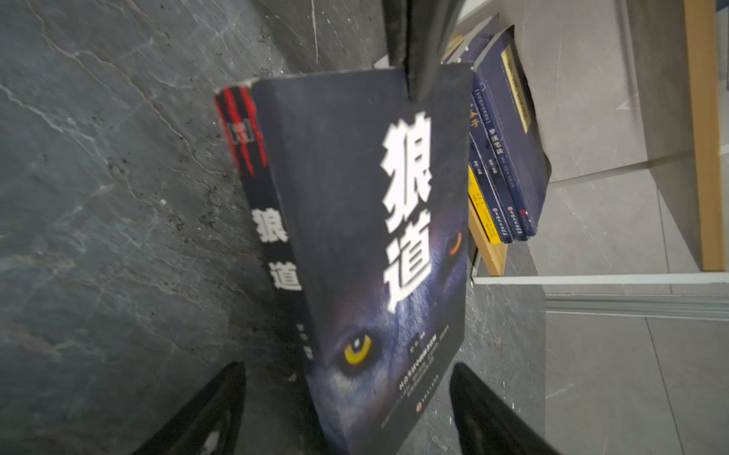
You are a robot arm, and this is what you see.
[request] In which direction, left or right, would the navy book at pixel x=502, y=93 travel across the frame if it were brought toward the middle?
1) left
2) right
[reply] 1)
[request] Suppose the navy book gets bumped leftward in the photo. Does that move it toward the centre?
1) no
2) yes
[reply] 2)
